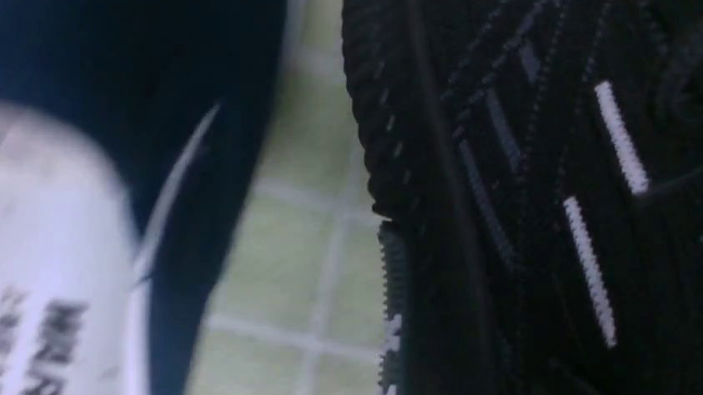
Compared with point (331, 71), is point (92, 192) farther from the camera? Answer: nope
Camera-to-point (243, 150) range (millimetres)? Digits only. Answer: 206
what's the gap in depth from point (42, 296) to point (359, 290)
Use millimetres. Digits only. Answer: 47
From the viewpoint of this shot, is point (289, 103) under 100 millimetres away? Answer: nope
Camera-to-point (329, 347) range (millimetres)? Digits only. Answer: 216
